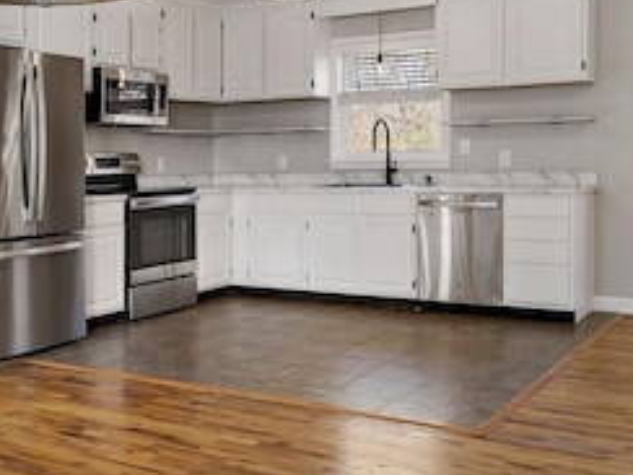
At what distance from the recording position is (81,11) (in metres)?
5.55

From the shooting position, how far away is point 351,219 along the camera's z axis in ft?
21.8

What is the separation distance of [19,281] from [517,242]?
126 inches

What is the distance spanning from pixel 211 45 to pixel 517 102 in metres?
2.44

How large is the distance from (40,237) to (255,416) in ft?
6.26

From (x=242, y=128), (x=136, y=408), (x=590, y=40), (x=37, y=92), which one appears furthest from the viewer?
(x=242, y=128)

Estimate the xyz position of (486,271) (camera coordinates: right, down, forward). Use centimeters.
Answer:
(113, 21, 620)

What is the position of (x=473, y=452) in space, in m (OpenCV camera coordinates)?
(0.56, 0.77, 3.37)

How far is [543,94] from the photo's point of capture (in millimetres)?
6475

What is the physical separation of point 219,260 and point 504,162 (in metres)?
2.29

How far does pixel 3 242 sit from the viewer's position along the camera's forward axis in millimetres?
4732

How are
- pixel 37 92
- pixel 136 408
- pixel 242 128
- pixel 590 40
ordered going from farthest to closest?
pixel 242 128
pixel 590 40
pixel 37 92
pixel 136 408

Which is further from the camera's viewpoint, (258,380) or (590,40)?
(590,40)

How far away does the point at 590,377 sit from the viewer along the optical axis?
4.53 m

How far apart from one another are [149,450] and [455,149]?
414cm

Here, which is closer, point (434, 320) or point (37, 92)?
point (37, 92)

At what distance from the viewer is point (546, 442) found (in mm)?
3509

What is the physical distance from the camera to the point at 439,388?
14.0 feet

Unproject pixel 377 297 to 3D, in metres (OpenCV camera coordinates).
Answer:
(0.43, 0.42, 6.62)

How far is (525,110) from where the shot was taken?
654 centimetres

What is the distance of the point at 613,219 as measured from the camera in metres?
6.35

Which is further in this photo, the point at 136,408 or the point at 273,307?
the point at 273,307

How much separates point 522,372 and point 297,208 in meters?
2.69
